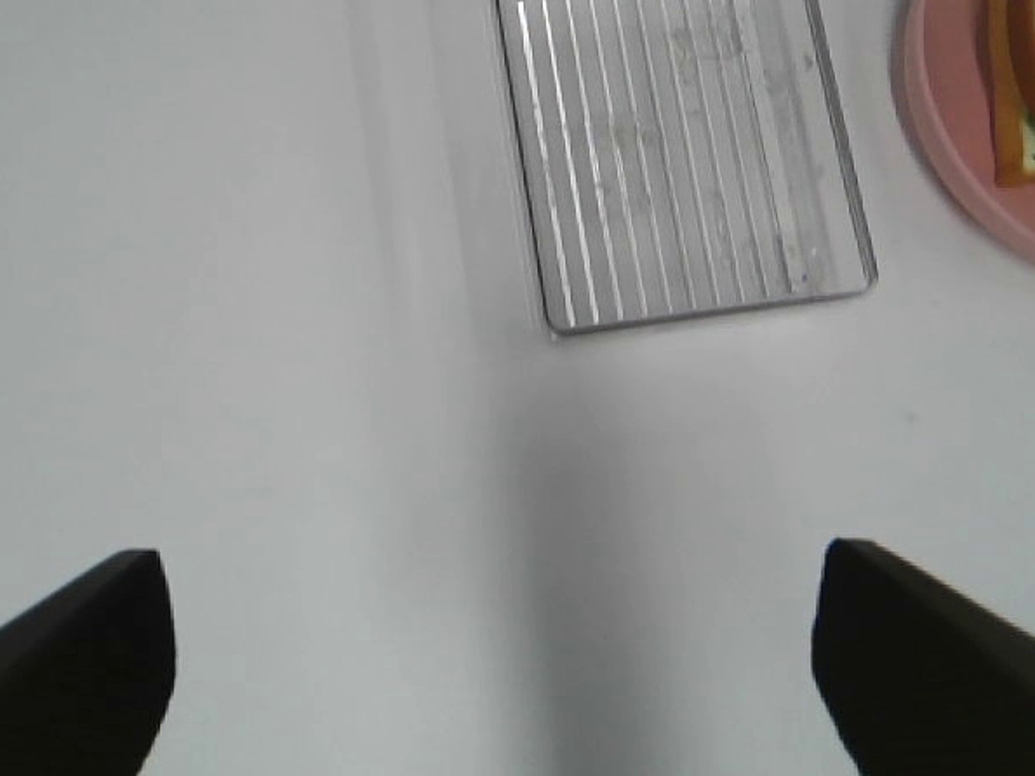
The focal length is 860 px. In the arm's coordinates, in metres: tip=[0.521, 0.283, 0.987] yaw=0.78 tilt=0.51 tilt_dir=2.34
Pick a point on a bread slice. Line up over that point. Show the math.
Bread slice: at (1023, 143)
Going straight down, the gripper lands at: (476, 536)
Gap right in the image ≈ 0.237 m
Gap up in the image ≈ 0.174 m
Image right, in the arm's axes = (cos(yaw), sin(yaw)) = (cos(0.78), sin(0.78)) = (0.711, 0.703)
Image up, in the arm's axes = (-sin(yaw), cos(yaw)) = (-0.703, 0.711)
Move = gap right × image right + gap up × image up = 0.237 × (0.711, 0.703) + 0.174 × (-0.703, 0.711) = (0.046, 0.290) m
Target = tip + move = (0.521, 0.283) + (0.046, 0.290) = (0.567, 0.573) m
Length of the move = √(0.046² + 0.290²) = 0.294 m
Lined up to begin with (within 0.02 m)? 0.294 ≥ 0.02, so no
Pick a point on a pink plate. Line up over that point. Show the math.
Pink plate: at (945, 53)
Going straight down, the gripper lands at: (476, 536)
Gap right in the image ≈ 0.217 m
Gap up in the image ≈ 0.226 m
Image right, in the arm's axes = (cos(yaw), sin(yaw)) = (cos(0.78), sin(0.78)) = (0.711, 0.703)
Image up, in the arm's axes = (-sin(yaw), cos(yaw)) = (-0.703, 0.711)
Move = gap right × image right + gap up × image up = 0.217 × (0.711, 0.703) + 0.226 × (-0.703, 0.711) = (-0.005, 0.313) m
Target = tip + move = (0.521, 0.283) + (-0.005, 0.313) = (0.516, 0.596) m
Length of the move = √((-0.005)² + 0.313²) = 0.313 m
Lined up to begin with (within 0.02 m)? 0.313 ≥ 0.02, so no
